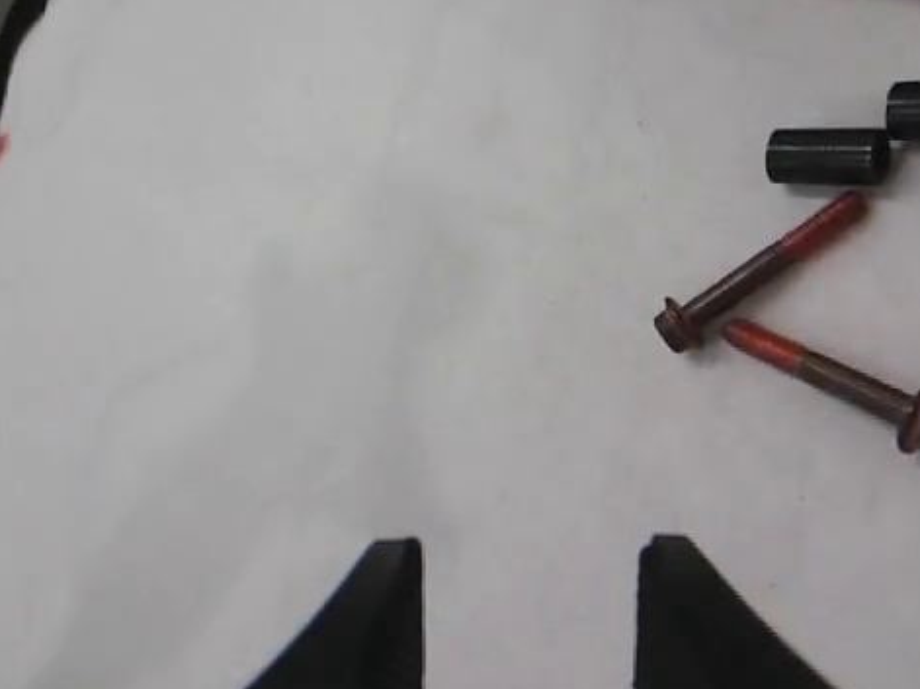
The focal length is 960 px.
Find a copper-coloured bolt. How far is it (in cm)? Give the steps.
Pixel: (682, 324)
Endpoints: (663, 335), (864, 215)
Size in pixels = √((864 - 663)² + (335 - 215)²) = 234 px
Actual size ≈ 7.2 cm
Depth = focal length × actual size / size in pixels = 960 × 7.2 / 234 = 29.5 cm
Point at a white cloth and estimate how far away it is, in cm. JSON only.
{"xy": [358, 188], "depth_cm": 44.4}
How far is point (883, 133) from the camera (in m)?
0.29
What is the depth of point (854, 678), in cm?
26.5
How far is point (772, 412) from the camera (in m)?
0.30
